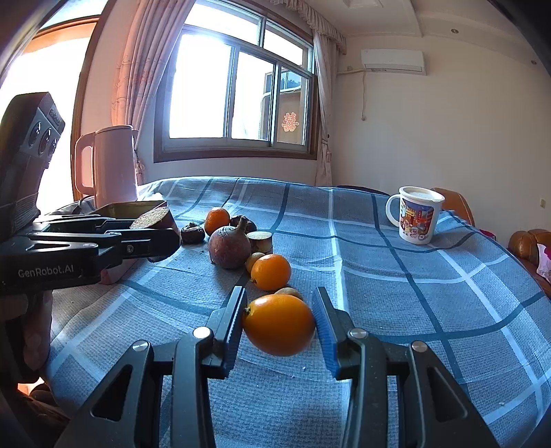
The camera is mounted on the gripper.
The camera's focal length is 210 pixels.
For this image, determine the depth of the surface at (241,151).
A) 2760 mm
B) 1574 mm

B) 1574 mm

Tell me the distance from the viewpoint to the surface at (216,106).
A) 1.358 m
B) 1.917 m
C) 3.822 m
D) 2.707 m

A) 1.358 m

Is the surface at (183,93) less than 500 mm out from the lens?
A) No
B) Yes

A) No

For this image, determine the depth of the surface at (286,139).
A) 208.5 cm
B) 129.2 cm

A) 208.5 cm

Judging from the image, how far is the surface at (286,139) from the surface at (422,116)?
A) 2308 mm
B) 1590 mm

B) 1590 mm

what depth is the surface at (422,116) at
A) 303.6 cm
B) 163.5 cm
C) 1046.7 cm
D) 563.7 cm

B) 163.5 cm

